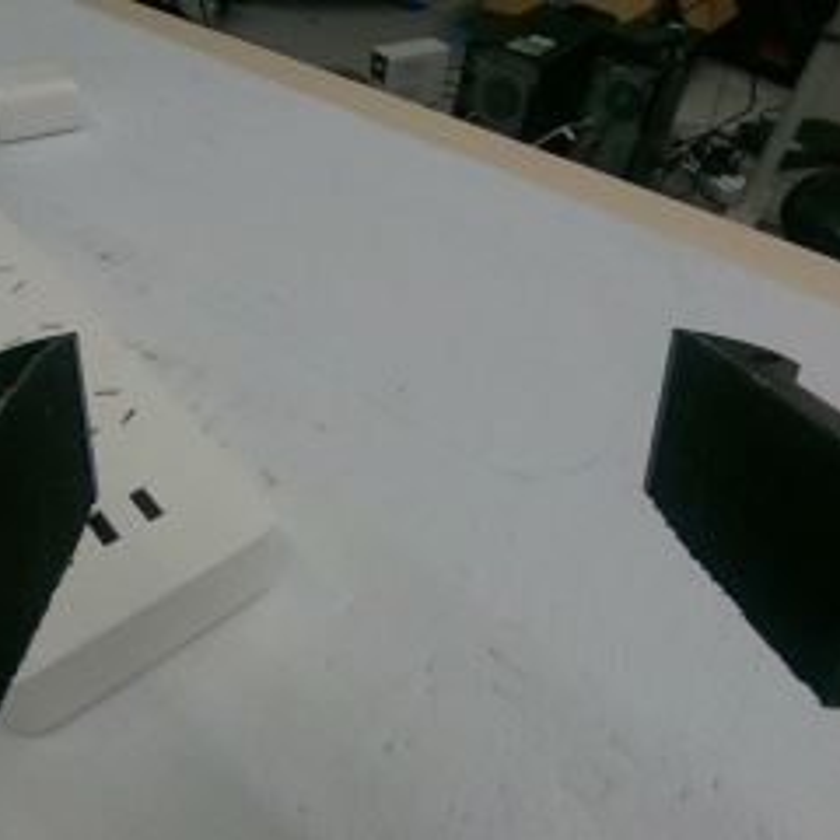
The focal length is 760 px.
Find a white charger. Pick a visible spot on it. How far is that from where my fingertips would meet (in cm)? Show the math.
Where the fingertips would meet: at (370, 463), depth ≈ 11.2 cm
White charger: at (29, 99), depth ≈ 41.6 cm
Forward = object depth − fingertip depth = 41.6 − 11.2 = 30.4 cm
Right of the fingertips ≈ -16.3 cm
Down from the fingertips ≈ -18.2 cm
Total distance = √(forward² + right² + down²) = √(30.4² + (-16.3)² + (-18.2)²) = 39.0 cm
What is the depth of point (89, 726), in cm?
20.3
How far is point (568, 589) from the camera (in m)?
0.24
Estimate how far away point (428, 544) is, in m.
0.25
